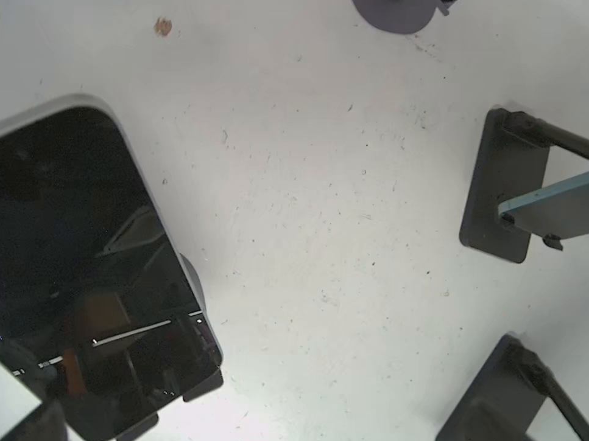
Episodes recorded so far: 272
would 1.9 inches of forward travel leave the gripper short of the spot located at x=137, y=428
Yes.

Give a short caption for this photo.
Glossy black panel and dark stands on a white surface

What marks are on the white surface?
It has scattered small dark specks and faint scuffs.

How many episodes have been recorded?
272 episodes

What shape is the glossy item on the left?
It is roughly a rectangle with rounded corners.

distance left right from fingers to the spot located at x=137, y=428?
2.1 inches left.

